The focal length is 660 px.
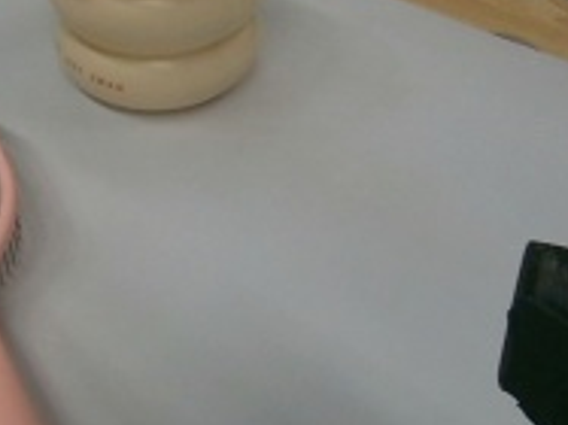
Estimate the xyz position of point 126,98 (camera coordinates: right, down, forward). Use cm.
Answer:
(-7.4, -5.4, 30.4)

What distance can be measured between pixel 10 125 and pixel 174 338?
0.142 meters

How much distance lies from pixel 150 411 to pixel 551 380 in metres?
0.162

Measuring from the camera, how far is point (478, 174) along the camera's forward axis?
1.031ft

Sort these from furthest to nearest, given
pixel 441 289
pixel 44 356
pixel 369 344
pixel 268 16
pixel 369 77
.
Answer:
1. pixel 268 16
2. pixel 369 77
3. pixel 441 289
4. pixel 369 344
5. pixel 44 356

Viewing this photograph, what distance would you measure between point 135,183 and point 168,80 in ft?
0.168

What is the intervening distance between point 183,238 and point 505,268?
128 mm

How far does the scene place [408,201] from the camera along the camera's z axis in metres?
0.298

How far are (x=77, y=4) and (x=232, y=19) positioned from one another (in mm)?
68

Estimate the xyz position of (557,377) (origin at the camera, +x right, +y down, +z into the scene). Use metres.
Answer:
(0.032, 0.020, 0.085)

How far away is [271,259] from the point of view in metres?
0.269

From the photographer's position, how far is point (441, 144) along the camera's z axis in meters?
0.325

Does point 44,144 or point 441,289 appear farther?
point 44,144

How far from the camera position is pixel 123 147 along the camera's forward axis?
0.991 ft

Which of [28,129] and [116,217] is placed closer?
[116,217]

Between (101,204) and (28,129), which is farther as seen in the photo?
(28,129)

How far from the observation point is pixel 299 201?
0.292 m

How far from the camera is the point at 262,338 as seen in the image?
24.5 centimetres

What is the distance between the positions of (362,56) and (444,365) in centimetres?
18.1

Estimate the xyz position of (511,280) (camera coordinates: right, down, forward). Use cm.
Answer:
(8.6, 2.7, 27.6)

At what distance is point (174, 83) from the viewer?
303mm

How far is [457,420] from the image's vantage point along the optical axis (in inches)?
9.20

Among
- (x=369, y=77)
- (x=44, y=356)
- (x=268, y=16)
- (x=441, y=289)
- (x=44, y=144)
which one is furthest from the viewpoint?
(x=268, y=16)
